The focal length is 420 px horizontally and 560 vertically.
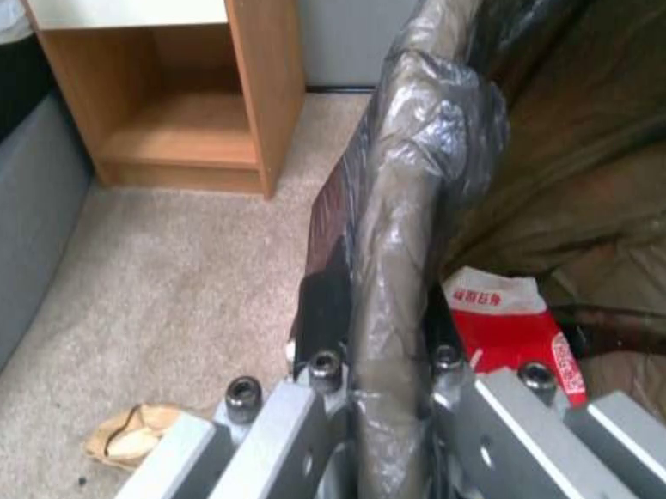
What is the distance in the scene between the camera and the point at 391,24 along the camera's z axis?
0.94 metres

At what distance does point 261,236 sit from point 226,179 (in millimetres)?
145

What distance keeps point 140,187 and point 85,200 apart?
123 millimetres

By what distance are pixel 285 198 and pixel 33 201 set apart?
1.549ft

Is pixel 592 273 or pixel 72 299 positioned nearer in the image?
pixel 592 273

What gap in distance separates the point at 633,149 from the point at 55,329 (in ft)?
2.86

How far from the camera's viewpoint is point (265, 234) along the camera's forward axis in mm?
837

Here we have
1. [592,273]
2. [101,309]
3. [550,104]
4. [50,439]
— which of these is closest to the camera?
[550,104]

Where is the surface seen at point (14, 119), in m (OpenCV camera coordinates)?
(-0.578, -0.177, 0.747)

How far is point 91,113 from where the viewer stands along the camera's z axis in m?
0.90

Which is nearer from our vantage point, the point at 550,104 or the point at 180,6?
the point at 550,104

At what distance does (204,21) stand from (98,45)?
0.39 metres

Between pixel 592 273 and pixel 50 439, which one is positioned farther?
pixel 50 439

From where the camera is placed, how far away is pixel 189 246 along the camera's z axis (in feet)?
2.76

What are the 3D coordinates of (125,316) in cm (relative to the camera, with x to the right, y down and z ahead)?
(-38.0, 9.3, 76.5)

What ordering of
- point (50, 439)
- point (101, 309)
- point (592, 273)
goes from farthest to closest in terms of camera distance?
1. point (101, 309)
2. point (50, 439)
3. point (592, 273)

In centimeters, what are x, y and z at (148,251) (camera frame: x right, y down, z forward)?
(-37.5, 0.3, 84.8)

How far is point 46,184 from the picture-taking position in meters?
0.80

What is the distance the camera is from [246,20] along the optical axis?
0.70 meters

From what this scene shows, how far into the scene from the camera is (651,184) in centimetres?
23.0

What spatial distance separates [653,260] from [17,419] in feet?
2.75

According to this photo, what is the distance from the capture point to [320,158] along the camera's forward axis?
0.95m

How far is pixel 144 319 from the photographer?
29.77 inches
